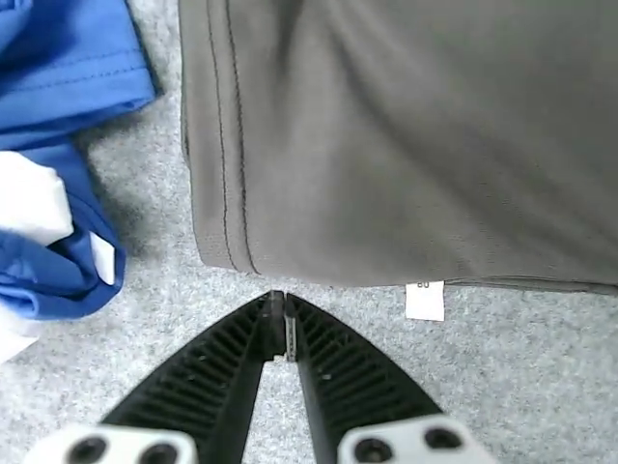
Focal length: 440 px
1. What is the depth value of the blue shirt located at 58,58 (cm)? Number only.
14.4
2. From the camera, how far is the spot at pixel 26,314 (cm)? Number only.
13.5
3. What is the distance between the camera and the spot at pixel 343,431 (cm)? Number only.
8.0
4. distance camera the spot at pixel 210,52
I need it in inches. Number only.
6.1
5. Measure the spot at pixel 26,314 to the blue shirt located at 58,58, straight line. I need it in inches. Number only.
3.3
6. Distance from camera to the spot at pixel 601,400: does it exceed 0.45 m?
no
